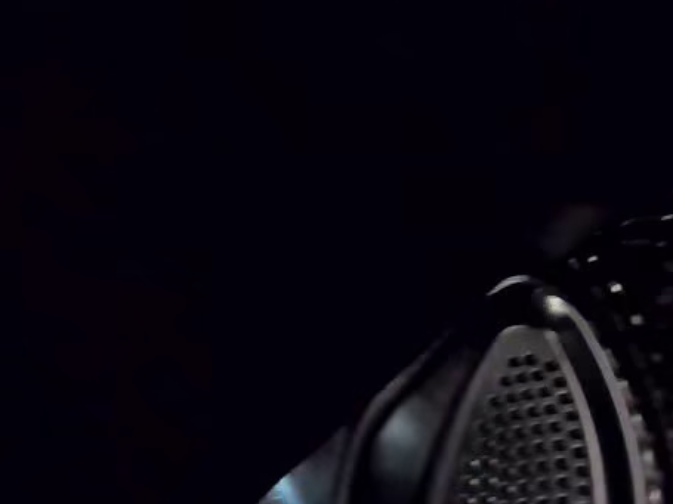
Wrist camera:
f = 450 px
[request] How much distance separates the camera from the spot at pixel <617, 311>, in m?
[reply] around 0.096 m
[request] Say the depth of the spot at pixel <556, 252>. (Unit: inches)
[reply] around 3.3 in
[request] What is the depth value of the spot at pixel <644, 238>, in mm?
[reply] around 92 mm
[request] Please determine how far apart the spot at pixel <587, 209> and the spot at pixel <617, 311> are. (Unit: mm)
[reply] around 26 mm
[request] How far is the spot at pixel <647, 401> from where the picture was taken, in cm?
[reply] around 9.3 cm
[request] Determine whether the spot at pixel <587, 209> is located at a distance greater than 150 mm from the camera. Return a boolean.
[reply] false
